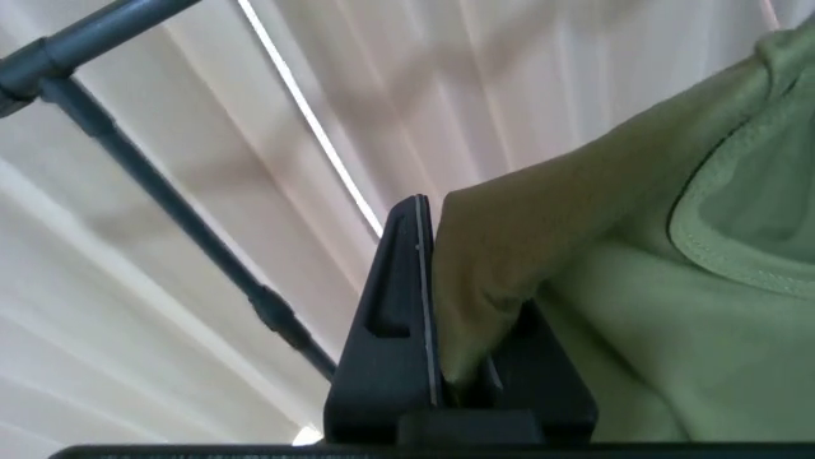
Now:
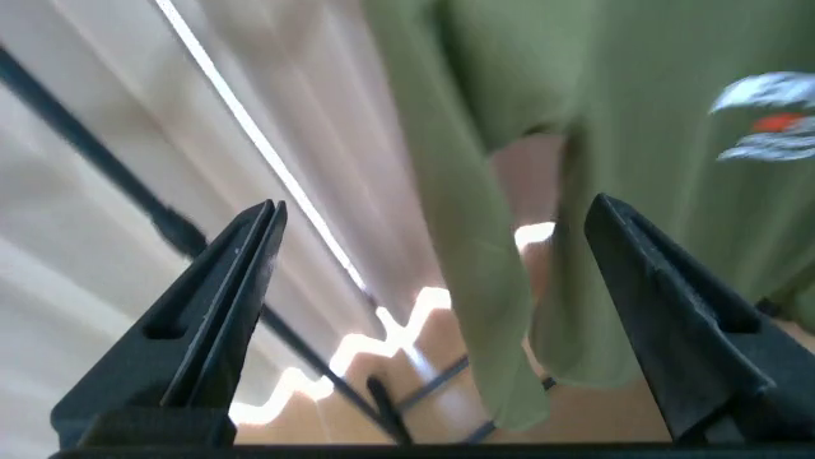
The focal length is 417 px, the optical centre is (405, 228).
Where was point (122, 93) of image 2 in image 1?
[243, 152]
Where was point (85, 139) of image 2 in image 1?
[199, 223]
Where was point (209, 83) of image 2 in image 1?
[318, 145]
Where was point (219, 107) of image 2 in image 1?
[325, 167]
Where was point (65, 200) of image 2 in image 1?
[187, 238]
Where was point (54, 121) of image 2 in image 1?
[176, 210]
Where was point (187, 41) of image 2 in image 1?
[303, 109]
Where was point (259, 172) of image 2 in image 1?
[355, 225]
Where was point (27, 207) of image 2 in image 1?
[159, 240]
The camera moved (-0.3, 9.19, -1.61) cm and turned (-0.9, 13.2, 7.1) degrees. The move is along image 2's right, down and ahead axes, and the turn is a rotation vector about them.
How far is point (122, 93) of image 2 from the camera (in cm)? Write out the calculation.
In image 1: (243, 152)
Lens distortion: small
Without the rotation = (243, 152) rotated by (0.9, -13.2, -7.1) degrees = (108, 165)
Disparity in y = 165 - 93 = 72 px
Pixels from centre = 165 - 228 = -63 px
Depth = (focal length * move down - pixels from centre * move ahead) / disparity = (417 * 9.19 - (-63) * (-1.61)) / 72 = (3832.23 - 101.43) / 72 = 3730.8 / 72 = 51.8 cm
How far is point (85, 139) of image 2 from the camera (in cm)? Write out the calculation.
In image 1: (199, 223)
Lens distortion: small
Without the rotation = (199, 223) rotated by (0.9, -13.2, -7.1) degrees = (62, 251)
Disparity in y = 251 - 139 = 112 px
Pixels from centre = 251 - 228 = 23 px
Depth = (focal length * move down - pixels from centre * move ahead) / disparity = (417 * 9.19 - 23 * (-1.61)) / 112 = (3832.23 - (-37.03)) / 112 = 3869.26 / 112 = 34.5 cm
